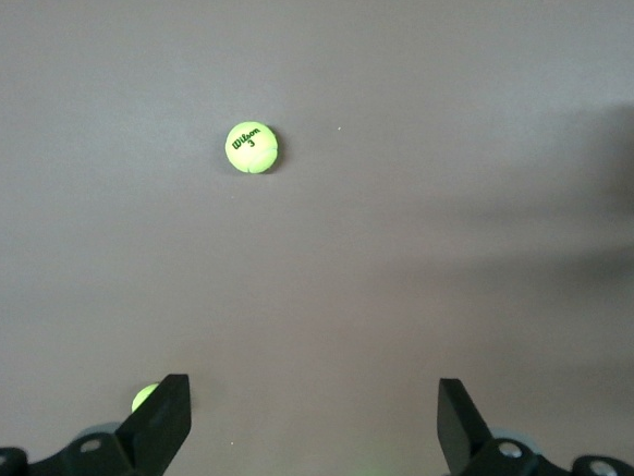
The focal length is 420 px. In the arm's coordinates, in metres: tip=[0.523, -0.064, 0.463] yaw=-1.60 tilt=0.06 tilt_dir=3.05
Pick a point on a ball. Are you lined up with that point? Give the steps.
Ball: at (252, 142)
Going straight down, the gripper lands at: (335, 238)
Offset right in the picture ≈ -0.103 m
Offset up in the picture ≈ 0.137 m
Picture right, in the arm's axes = (cos(yaw), sin(yaw)) = (cos(-1.60), sin(-1.60)) = (-0.029, -1.000)
Picture up, in the arm's axes = (-sin(yaw), cos(yaw)) = (1.000, -0.029)
Move = offset right * picture right + offset up * picture up = -0.103 * (-0.029, -1.000) + 0.137 * (1.000, -0.029) = (0.140, 0.099) m
New position = tip + move = (0.523, -0.064) + (0.140, 0.099) = (0.663, 0.035) m
Distance to move = sqrt(0.140^2 + 0.099^2) = 0.171 m
Lined up (within 0.02 m)? 0.171 >= 0.02, so no
